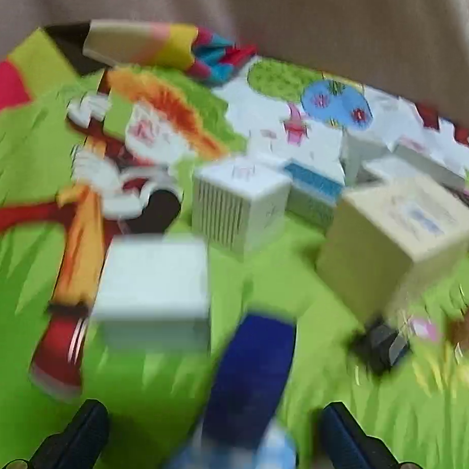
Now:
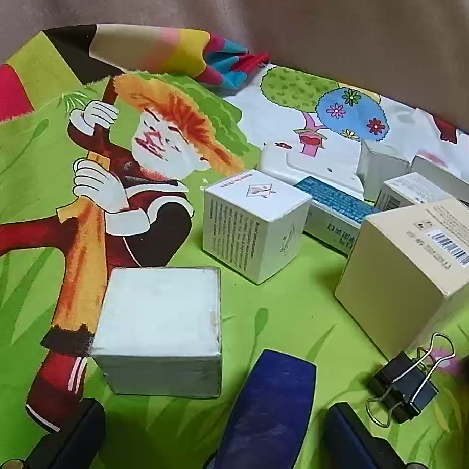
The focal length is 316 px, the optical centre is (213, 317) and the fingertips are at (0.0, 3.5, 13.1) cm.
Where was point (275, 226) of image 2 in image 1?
[257, 204]
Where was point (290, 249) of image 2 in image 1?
[273, 226]
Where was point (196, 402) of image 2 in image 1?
[186, 365]
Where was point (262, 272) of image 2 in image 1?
[247, 246]
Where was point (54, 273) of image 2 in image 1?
[54, 250]
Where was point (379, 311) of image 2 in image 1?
[355, 280]
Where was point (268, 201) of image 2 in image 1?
[251, 182]
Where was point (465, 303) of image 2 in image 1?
[441, 275]
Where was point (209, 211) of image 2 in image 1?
[198, 193]
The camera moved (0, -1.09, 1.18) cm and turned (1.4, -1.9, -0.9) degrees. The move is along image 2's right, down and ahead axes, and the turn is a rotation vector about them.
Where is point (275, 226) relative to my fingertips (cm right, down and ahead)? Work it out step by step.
In image 1: (257, 204)
Lens distortion: too large to triangulate
Depth by eye ~ 13.6 cm
Right of the camera ~ 2.8 cm
Down from the camera ~ -4.1 cm
From the fingertips = (right, down, depth) - fingertips = (2.8, -4.1, 13.6) - (0.0, 3.5, 13.1) = (2.8, -7.6, 0.5) cm
Would closing now pinch that exact spot? no
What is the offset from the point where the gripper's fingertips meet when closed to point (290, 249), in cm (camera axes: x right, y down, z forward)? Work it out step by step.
In image 1: (273, 226)
Lens distortion: too large to triangulate
Depth by eye ~ 16.4 cm
Right of the camera ~ 4.2 cm
Down from the camera ~ -3.7 cm
From the fingertips = (right, down, depth) - fingertips = (4.2, -3.7, 16.4) - (0.0, 3.5, 13.1) = (4.2, -7.2, 3.3) cm
Would closing now pinch that exact spot? no
